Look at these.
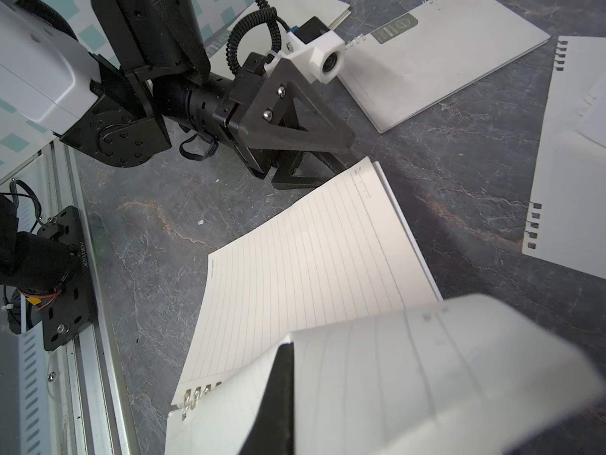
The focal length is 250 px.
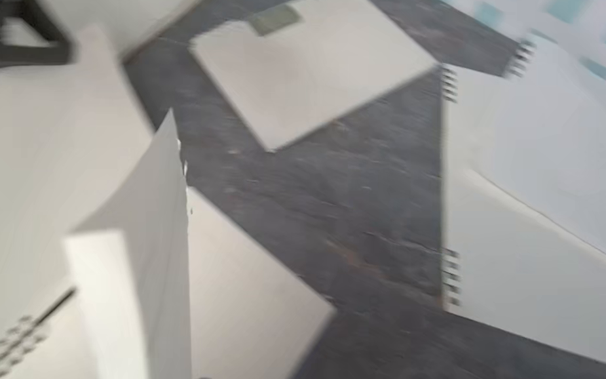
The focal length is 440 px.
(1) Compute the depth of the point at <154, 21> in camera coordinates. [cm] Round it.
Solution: In this image, the depth of the point at <154, 21> is roughly 47 cm.
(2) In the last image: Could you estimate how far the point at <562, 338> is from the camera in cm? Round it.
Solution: The camera depth at the point at <562, 338> is 38 cm.
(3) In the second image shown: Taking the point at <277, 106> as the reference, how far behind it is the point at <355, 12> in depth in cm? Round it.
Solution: Seen from the camera, the point at <355, 12> lies further off than the point at <277, 106> by about 11 cm.
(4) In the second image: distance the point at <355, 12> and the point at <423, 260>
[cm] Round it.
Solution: Taking depth into account, the point at <355, 12> and the point at <423, 260> are 30 cm apart.
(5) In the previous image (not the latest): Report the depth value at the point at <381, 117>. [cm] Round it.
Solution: From the lens, the point at <381, 117> is about 32 cm away.
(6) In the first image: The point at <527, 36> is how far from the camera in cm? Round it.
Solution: By my estimate, the point at <527, 36> is 32 cm from the camera.
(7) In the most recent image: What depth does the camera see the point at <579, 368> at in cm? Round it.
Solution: The distance between the lens and the point at <579, 368> is 38 cm.
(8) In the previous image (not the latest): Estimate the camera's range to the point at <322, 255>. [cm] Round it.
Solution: The camera is separated from the point at <322, 255> by 25 cm.
